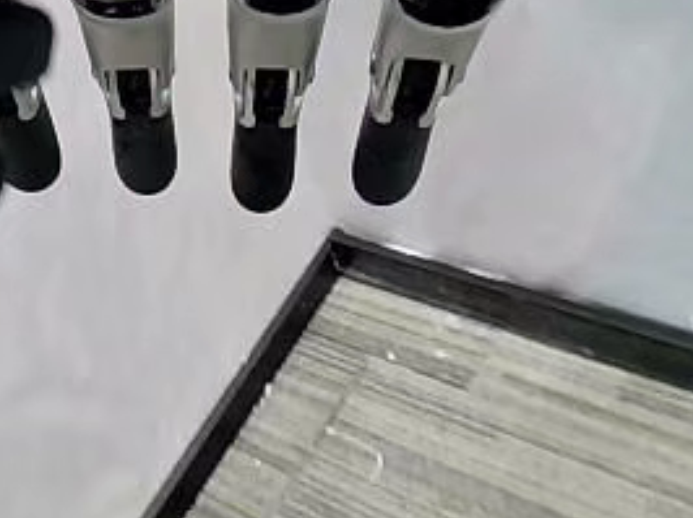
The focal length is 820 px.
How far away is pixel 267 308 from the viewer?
700 millimetres

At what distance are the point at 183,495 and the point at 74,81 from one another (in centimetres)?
36.8

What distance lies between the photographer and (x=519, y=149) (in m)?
0.596

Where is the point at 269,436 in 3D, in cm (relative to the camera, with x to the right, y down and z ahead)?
(-6.9, 16.0, 73.8)

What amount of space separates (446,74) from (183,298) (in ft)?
1.547

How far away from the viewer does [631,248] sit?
613 mm

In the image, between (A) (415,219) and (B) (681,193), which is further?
(A) (415,219)

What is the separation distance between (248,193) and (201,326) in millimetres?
447

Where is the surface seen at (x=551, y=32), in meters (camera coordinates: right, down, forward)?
(0.111, -0.125, 0.517)

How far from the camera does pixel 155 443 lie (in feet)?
2.013

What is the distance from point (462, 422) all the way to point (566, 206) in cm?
20.0

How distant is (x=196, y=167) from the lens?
0.570 meters

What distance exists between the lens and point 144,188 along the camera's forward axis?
18.3cm

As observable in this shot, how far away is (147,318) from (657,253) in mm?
346

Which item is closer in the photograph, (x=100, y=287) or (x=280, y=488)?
(x=100, y=287)

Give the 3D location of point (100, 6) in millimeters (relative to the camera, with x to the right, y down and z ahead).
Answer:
(-39, -40, 132)

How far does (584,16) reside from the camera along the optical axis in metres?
0.500

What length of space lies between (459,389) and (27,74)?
68.3 centimetres

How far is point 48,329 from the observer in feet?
1.588

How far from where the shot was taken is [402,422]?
718 millimetres

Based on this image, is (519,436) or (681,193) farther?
(519,436)
